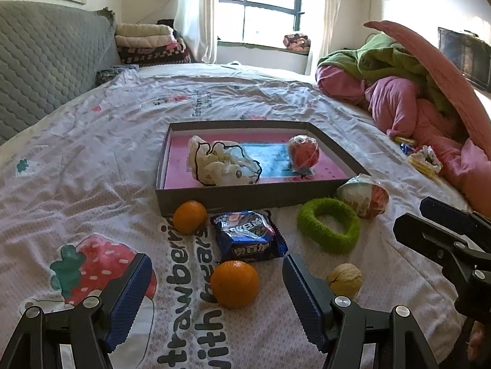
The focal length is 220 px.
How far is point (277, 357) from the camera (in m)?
0.131
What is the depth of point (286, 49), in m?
2.381
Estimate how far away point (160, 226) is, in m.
0.241
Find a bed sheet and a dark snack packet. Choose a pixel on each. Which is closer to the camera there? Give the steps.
Bed sheet: at (73, 181), depth ~ 29.0 cm
Dark snack packet: at (247, 236), depth ~ 19.8 cm
Compare the depths: 19.8 < 29.0
Closer to the camera: dark snack packet
